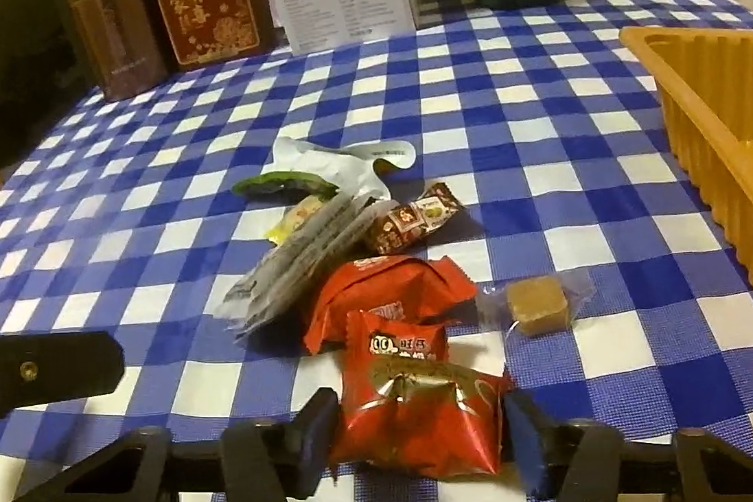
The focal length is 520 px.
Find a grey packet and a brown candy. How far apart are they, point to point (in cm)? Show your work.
Grey packet: at (292, 269), depth ≈ 19.7 cm
Brown candy: at (415, 218), depth ≈ 23.3 cm
Offset across the image ≈ 5.4 cm
Depth offset = 23.3 − 19.7 = 3.6 cm
Distance = √(offset across the image² + depth offset²) = √(5.4² + 3.6²) = 6.5 cm
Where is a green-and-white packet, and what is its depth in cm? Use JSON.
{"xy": [319, 166], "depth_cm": 27.4}
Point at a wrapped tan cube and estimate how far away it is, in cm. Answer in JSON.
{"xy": [535, 307], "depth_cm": 19.1}
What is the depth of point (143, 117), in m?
0.452
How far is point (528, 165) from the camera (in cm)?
27.8
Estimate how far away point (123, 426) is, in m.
0.190
